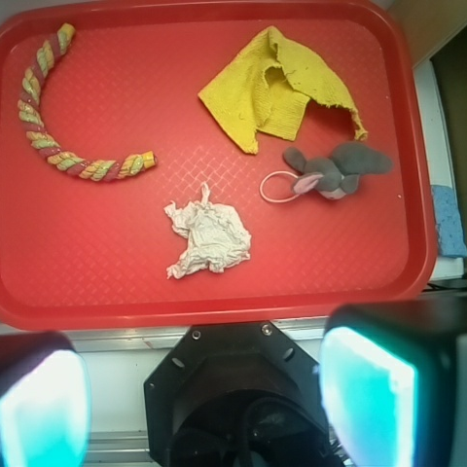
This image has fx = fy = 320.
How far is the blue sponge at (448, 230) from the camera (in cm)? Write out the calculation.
Actual size ≈ 6.6 cm
Opposite edges: (440, 186), (454, 257)
Size in pixels = √((454 − 440)² + (257 − 186)²) = 72 px
Depth = focal length × actual size ÷ size in pixels = 320 × 6.6 ÷ 72 = 29.3 cm
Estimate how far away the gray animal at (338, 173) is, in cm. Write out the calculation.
Actual size ≈ 4.3 cm
Opposite edges: (336, 147), (341, 197)
Size in pixels = √((341 − 336)² + (197 − 147)²) = 50 px
Depth = focal length × actual size ÷ size in pixels = 320 × 4.3 ÷ 50 = 27.5 cm
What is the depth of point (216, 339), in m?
0.270
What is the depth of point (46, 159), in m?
0.287
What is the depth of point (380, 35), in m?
0.305
